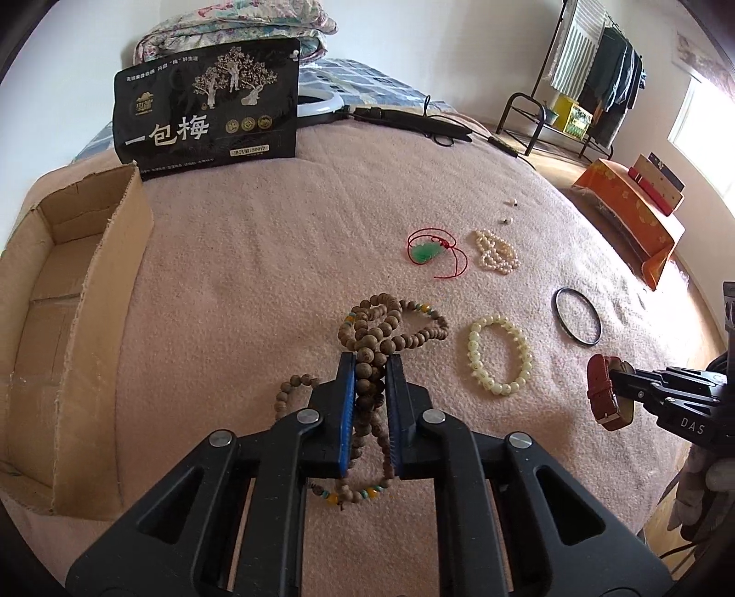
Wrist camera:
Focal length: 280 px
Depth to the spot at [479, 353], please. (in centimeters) ~17.6 centimeters
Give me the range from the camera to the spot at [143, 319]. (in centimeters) ~15.2 centimeters
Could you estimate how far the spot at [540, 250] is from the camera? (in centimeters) ~27.2 centimeters
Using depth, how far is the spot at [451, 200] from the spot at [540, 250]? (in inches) ~4.6 inches
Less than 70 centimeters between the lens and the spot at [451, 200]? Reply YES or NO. YES
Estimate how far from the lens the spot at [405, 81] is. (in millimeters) ~1387 millimeters
